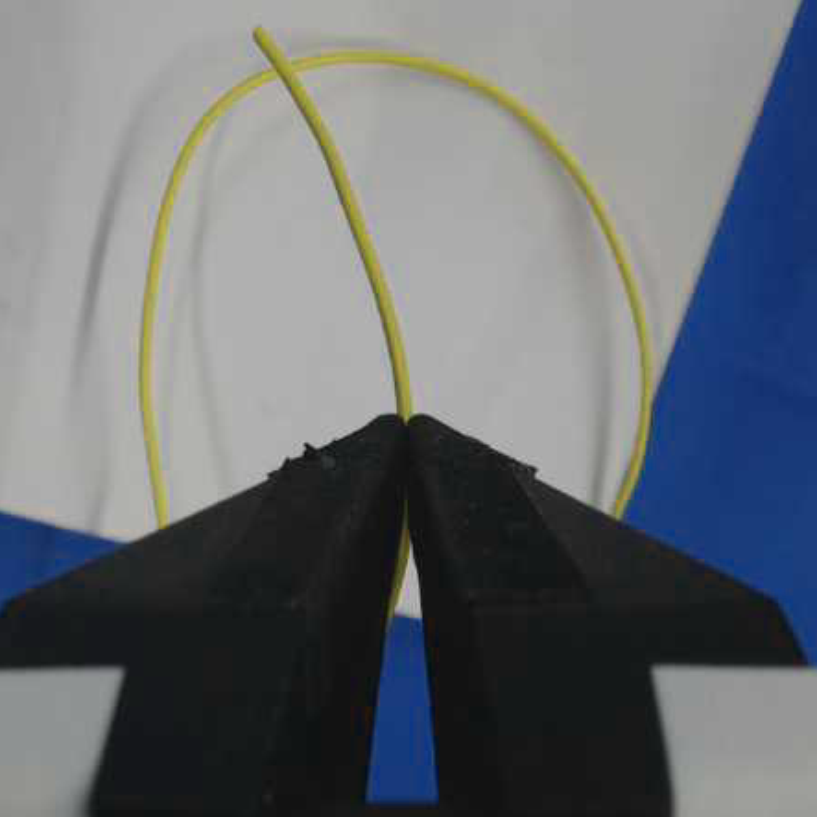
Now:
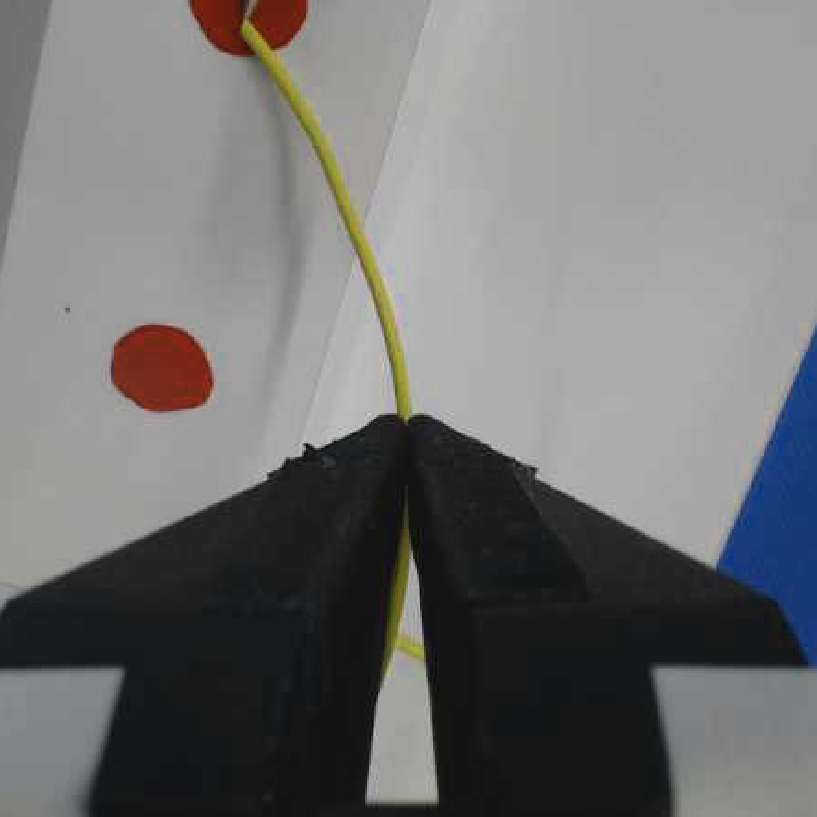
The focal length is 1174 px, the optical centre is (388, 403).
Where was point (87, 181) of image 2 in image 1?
out of view
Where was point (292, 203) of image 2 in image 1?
out of view
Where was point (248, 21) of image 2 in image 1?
out of view
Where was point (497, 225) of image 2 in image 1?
out of view
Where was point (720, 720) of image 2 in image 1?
on the gripper
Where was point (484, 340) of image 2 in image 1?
out of view
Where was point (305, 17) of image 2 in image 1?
out of view
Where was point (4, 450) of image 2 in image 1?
out of view
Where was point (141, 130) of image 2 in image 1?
out of view
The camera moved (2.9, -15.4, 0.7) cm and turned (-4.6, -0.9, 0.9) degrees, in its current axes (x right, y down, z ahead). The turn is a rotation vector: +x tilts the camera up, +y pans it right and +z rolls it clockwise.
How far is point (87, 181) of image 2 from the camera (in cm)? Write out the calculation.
In image 1: out of view, so can't triangulate
Depth by eye ≈ 18.4 cm
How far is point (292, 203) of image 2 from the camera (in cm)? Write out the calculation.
In image 1: out of view, so can't triangulate
Depth by eye ≈ 18.7 cm
